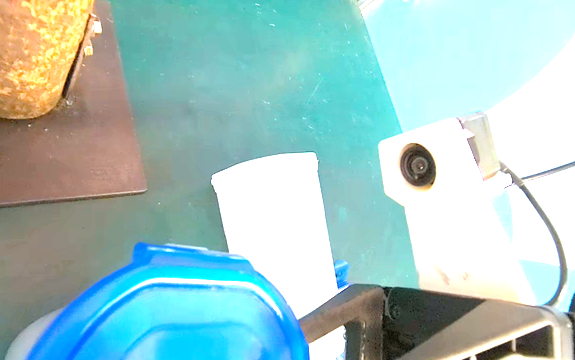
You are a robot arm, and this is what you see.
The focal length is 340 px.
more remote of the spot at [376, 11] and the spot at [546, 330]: the spot at [376, 11]
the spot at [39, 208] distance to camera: 18.1 centimetres
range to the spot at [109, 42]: 22.9 centimetres
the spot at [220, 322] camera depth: 9.3 centimetres
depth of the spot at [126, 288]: 7.9 centimetres
